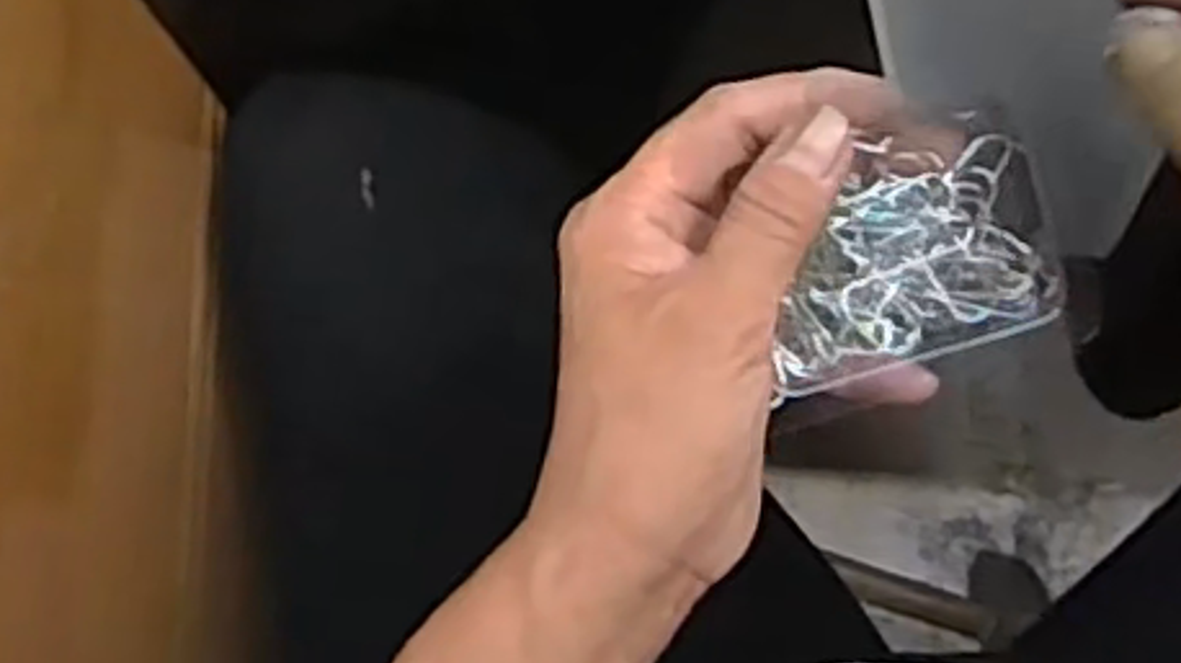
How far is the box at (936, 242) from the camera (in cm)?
35.9
